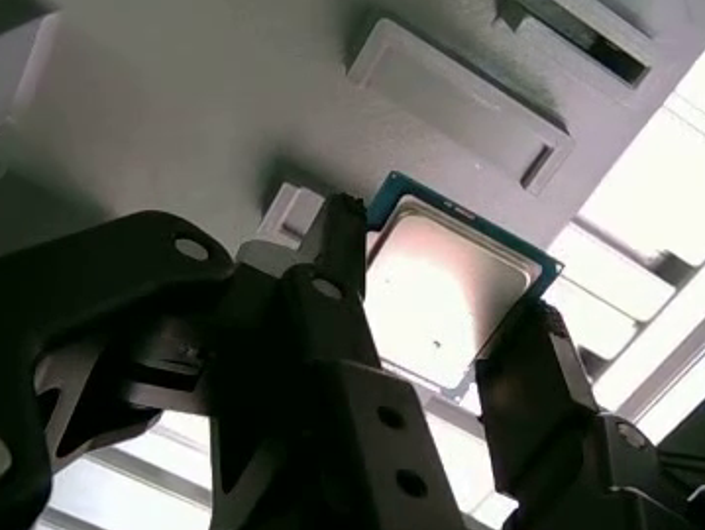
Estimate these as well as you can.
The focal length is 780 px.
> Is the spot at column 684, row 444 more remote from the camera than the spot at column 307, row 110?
Yes.
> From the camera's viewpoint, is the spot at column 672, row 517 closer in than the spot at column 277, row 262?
Yes.
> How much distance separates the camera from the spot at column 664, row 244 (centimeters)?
23.0
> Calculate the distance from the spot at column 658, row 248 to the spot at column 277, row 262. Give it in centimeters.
14.6
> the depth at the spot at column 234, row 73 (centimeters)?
20.5
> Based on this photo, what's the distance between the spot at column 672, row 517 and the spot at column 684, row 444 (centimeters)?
137.0
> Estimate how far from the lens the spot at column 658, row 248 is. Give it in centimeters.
23.0
